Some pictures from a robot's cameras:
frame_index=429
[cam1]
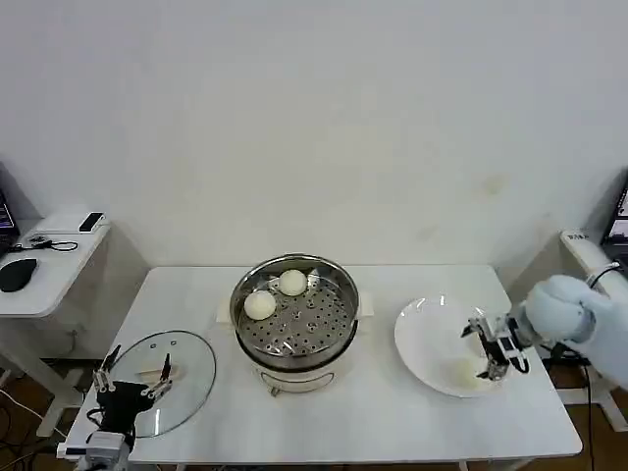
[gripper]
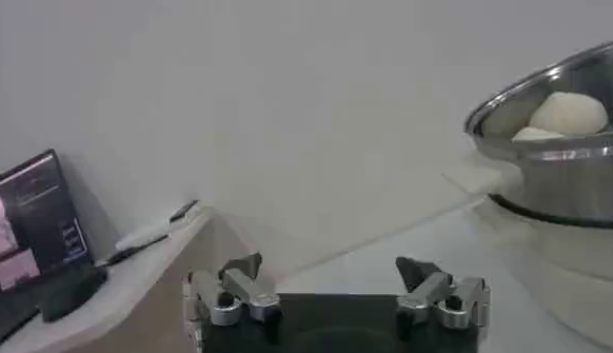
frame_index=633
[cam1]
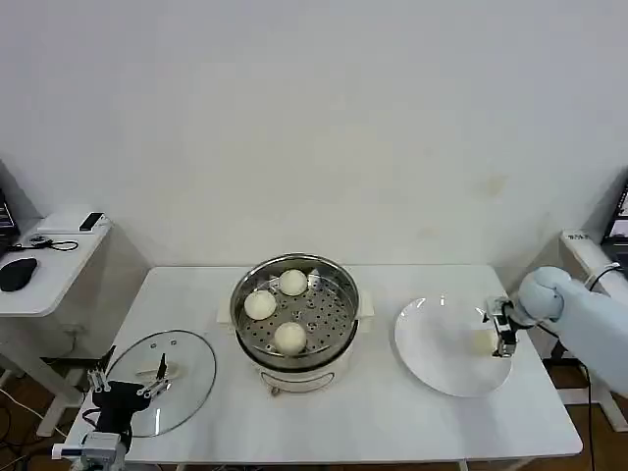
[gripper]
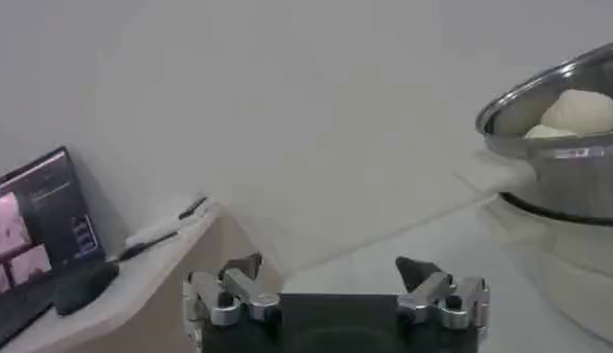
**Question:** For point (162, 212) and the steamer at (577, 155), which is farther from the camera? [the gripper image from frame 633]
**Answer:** Point (162, 212)

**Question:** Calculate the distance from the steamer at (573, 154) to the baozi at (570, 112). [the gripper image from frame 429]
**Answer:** 0.18 m

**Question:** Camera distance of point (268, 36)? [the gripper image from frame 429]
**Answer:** 0.63 m

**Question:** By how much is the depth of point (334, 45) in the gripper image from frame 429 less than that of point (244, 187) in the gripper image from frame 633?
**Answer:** 0.10 m

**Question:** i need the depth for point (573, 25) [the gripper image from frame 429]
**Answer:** 0.57 m

